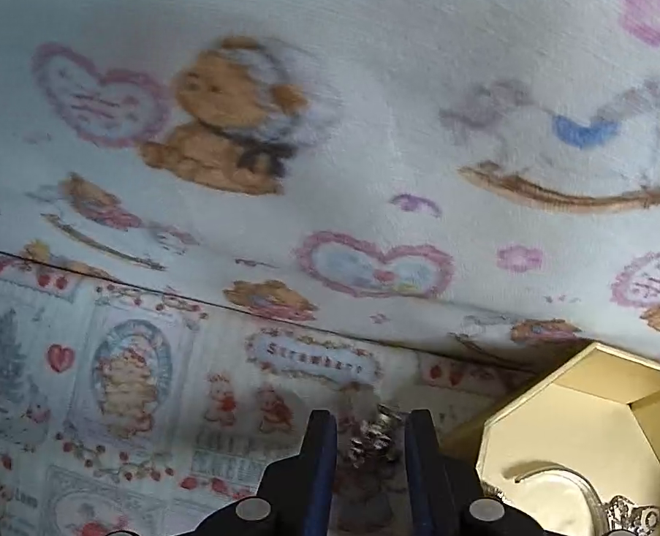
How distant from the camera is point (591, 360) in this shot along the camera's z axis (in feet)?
0.420

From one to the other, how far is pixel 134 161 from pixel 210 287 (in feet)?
0.180

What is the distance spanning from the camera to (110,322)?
0.446 feet

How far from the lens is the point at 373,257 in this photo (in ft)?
0.334

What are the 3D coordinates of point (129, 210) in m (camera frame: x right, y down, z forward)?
(-0.049, -0.015, 0.101)

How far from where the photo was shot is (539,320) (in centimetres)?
11.6

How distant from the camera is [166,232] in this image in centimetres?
10.7

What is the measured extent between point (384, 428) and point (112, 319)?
9.7 cm

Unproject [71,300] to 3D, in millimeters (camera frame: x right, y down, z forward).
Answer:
(-89, 9, 136)

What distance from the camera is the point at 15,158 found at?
0.087 metres

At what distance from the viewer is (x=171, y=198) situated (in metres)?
0.093

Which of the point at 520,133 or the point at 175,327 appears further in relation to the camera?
the point at 175,327

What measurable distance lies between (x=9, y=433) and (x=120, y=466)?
42 millimetres

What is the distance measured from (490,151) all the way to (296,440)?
4.01 inches

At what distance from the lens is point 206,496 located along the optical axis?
0.118 metres

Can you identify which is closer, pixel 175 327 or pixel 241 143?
pixel 241 143

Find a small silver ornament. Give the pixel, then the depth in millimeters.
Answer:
[376,439], 135 millimeters
